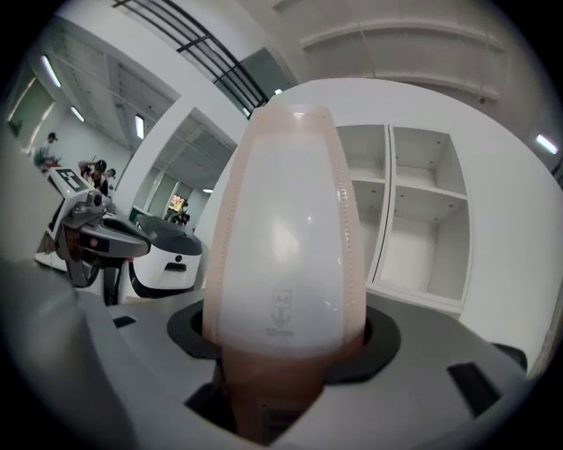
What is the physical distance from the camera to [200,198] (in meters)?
5.093

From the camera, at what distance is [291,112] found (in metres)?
0.094

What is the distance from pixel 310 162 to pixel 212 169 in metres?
3.453

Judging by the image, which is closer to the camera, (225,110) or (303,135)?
(303,135)

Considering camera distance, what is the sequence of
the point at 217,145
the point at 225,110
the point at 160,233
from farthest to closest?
1. the point at 217,145
2. the point at 225,110
3. the point at 160,233

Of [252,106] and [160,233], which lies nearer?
[160,233]

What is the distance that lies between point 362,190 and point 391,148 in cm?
18.6

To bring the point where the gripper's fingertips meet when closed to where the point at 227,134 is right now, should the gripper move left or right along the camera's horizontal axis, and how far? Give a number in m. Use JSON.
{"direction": "left", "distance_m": 0.700}

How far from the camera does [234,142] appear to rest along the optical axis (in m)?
1.583

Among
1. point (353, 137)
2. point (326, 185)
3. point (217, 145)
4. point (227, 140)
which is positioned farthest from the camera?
point (217, 145)

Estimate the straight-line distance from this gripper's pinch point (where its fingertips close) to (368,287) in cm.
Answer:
30.6

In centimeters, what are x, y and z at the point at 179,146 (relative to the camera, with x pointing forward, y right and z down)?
(202.8, -203.4, -152.5)

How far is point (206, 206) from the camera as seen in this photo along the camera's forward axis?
143.7 centimetres

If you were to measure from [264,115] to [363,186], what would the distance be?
425 millimetres

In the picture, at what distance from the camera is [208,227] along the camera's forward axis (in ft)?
4.085

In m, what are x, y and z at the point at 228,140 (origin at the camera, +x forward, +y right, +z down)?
(1.560, -0.738, -1.127)

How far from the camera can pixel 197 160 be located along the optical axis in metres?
2.559

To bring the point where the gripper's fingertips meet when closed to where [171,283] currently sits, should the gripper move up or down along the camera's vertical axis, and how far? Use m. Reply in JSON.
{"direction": "down", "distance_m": 0.370}

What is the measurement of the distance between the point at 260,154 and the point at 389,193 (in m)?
0.408

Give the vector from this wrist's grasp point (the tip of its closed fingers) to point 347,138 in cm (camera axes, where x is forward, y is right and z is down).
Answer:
(42.9, 31.3, -45.8)

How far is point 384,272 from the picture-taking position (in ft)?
1.410

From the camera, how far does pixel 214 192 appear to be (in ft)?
4.695

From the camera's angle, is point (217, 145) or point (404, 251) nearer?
point (404, 251)

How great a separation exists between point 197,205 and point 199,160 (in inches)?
121.12

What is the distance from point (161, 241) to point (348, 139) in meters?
1.193

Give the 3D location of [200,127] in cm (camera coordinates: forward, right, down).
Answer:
(141.9, -113.1, -130.9)

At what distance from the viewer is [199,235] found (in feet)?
4.303
